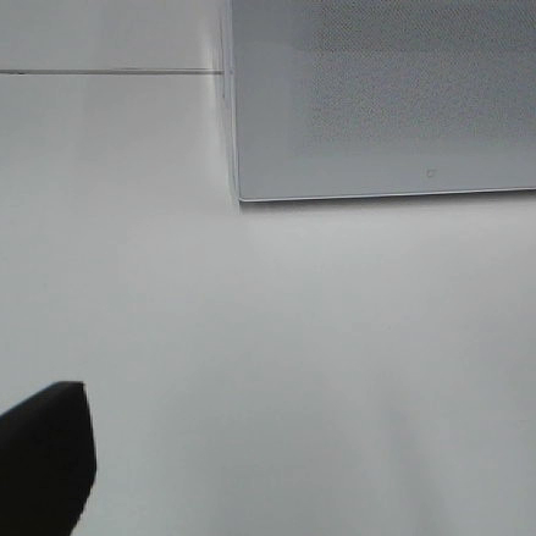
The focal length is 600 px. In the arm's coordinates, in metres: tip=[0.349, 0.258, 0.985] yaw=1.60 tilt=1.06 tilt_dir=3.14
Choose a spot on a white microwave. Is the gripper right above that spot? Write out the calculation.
White microwave: at (359, 98)
Spot straight below the gripper: below the picture
Offset right in the picture ≈ 0.028 m
Offset up in the picture ≈ 0.329 m
Picture right, in the arm's axes = (cos(yaw), sin(yaw)) = (cos(1.60), sin(1.60)) = (-0.029, 1.000)
Picture up, in the arm's axes = (-sin(yaw), cos(yaw)) = (-1.000, -0.029)
Move = offset right * picture right + offset up * picture up = 0.028 * (-0.029, 1.000) + 0.329 * (-1.000, -0.029) = (-0.330, 0.018) m
Target = tip + move = (0.349, 0.258) + (-0.330, 0.018) = (0.019, 0.276) m
Distance to move = sqrt((-0.330)^2 + 0.018^2) = 0.330 m
Lined up (within 0.02 m)? 0.330 >= 0.02, so no
